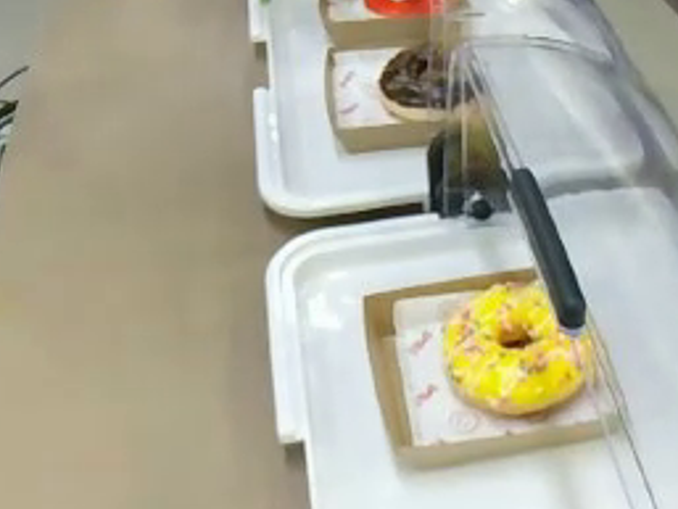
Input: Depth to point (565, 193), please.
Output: around 0.464m
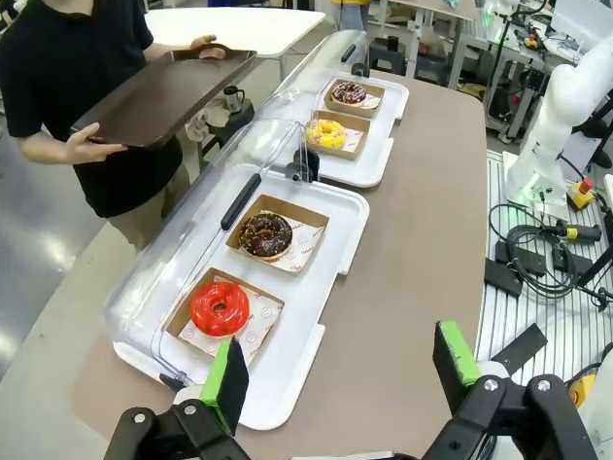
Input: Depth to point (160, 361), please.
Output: around 0.370m
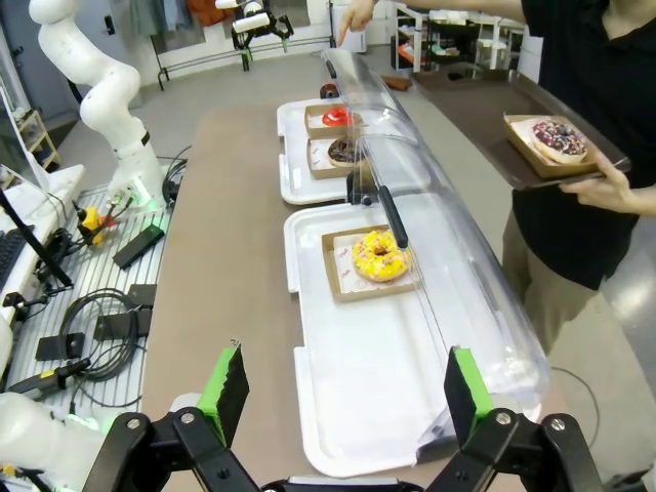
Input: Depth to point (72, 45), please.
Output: around 0.650m
